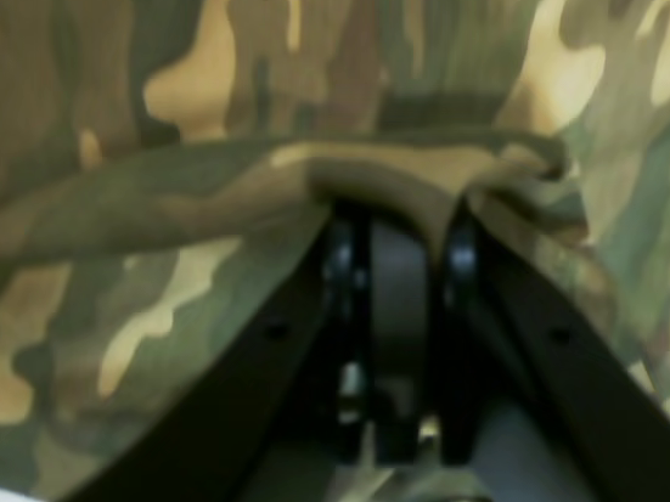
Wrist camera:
Guess how far the surface at (587, 37) is from the lens. A rough figure will do. The surface at (587, 37) sits about 13 centimeters away.
So how far away from us is the surface at (259, 28) in this picture? A rough figure will do. It's roughly 14 centimeters from the lens.
What distance separates the surface at (461, 28) from the surface at (189, 113)? A rough figure will do. Somewhere around 6 centimeters.
Guess how far the surface at (461, 28) is from the lens. A rough figure will do. I'd say 13 centimeters.
Estimate depth: the surface at (607, 285). A rough figure will do. It's about 14 centimeters away.
